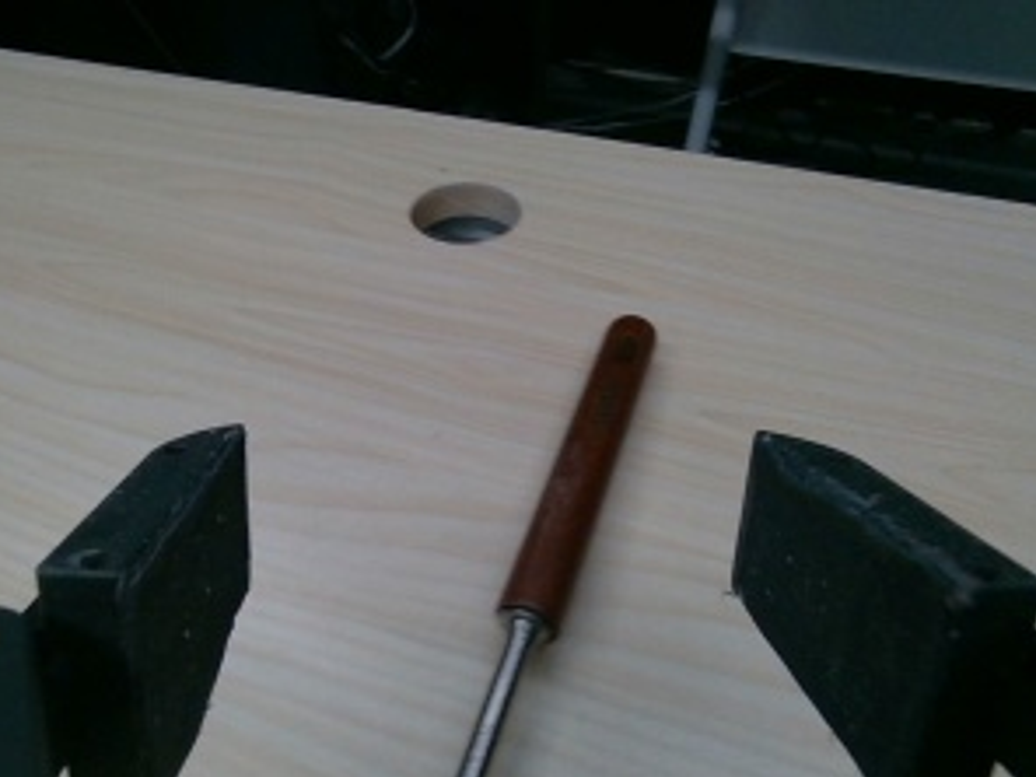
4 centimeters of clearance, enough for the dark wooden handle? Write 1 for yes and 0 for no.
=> 1
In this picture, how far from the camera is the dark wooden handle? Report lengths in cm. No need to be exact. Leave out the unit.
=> 19
